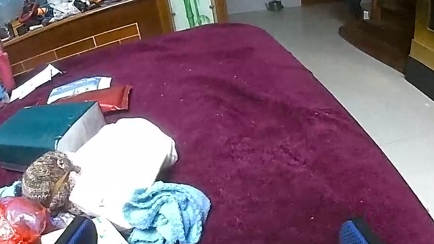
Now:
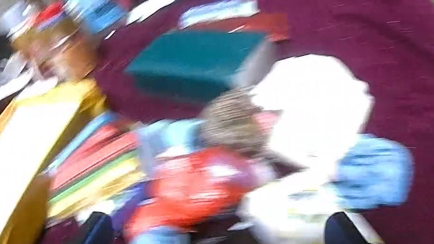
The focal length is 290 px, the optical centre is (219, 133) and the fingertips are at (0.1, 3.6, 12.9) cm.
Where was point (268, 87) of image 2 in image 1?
[86, 150]
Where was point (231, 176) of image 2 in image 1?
[19, 219]
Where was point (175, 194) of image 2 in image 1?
out of view
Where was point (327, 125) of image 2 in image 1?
[120, 177]
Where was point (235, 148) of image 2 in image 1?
[42, 203]
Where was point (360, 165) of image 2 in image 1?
[142, 209]
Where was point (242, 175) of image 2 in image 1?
[33, 220]
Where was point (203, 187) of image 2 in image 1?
[0, 228]
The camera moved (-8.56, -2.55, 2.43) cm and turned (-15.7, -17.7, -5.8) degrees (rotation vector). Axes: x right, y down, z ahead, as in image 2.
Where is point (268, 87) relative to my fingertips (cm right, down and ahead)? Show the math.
Same point in image 1: (86, 150)
Lens distortion: too large to triangulate
Depth: about 25.1 cm
Right of the camera: about 4.4 cm
Down from the camera: about -4.0 cm
Offset = (right, down, depth) - fingertips = (4.4, -4.0, 25.1) - (0.1, 3.6, 12.9) = (4.3, -7.6, 12.2) cm
If I closed now, would that point be between the fingertips? no
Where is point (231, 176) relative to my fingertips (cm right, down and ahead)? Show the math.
Same point in image 1: (19, 219)
Lens distortion: too large to triangulate
Depth: about 16.4 cm
Right of the camera = (x - centre x) * depth / focal length = (231 - 219) * 16.4 / 290 = 0.7 cm
Down from the camera = (y - centre y) * depth / focal length = (176 - 133) * 16.4 / 290 = 2.4 cm
Offset = (right, down, depth) - fingertips = (0.7, 2.4, 16.4) - (0.1, 3.6, 12.9) = (0.6, -1.2, 3.5) cm
If I closed now, would that point be between the fingertips? no
